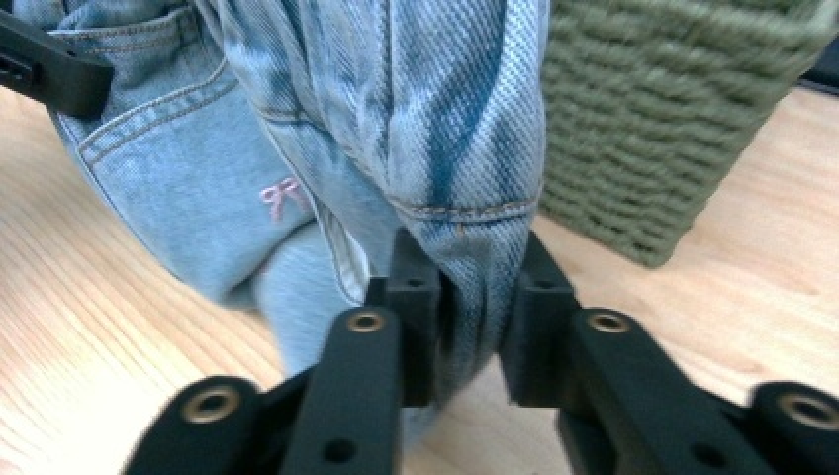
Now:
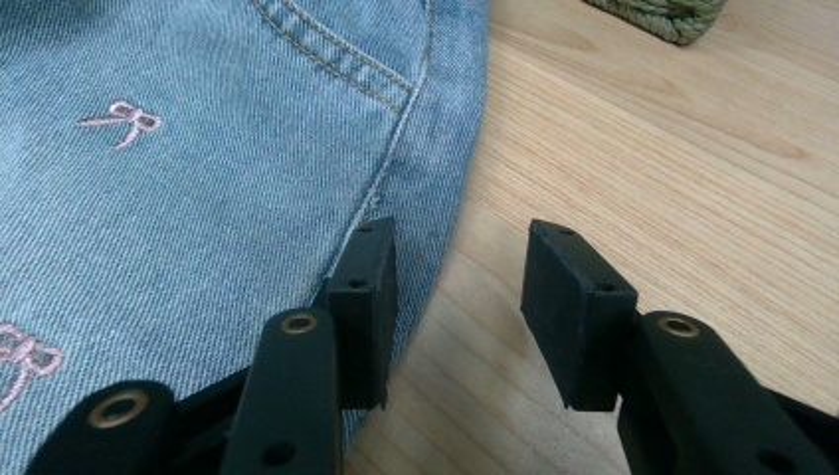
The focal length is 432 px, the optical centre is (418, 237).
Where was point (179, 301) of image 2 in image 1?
out of view
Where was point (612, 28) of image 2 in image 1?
[594, 250]
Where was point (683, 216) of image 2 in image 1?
hidden
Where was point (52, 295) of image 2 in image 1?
out of view
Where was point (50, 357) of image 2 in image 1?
out of view
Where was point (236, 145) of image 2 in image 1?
hidden
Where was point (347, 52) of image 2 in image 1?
hidden
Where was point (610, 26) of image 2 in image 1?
[592, 249]
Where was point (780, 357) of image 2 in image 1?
out of view
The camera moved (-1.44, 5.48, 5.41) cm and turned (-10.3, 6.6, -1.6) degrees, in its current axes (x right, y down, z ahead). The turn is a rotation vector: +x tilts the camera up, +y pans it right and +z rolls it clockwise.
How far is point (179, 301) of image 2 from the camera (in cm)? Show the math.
Match in image 1: out of view, so can't triangulate
Depth by eye: about 8.9 cm
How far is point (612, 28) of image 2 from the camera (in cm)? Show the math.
Match in image 1: (594, 250)
Lens distortion: small
With the camera's turn undone = (594, 250) rotated by (10.3, -6.6, 1.6) degrees = (540, 177)
Disparity in y = 177 - 28 = 149 px
Pixels from centre = 177 - 237 = -60 px
Depth = (focal length * move down - pixels from centre * move ahead) / disparity = (432 * 5.48 - (-60) * 5.41) / 149 = (2367.36 - (-324.6)) / 149 = 2691.96 / 149 = 18.1 cm
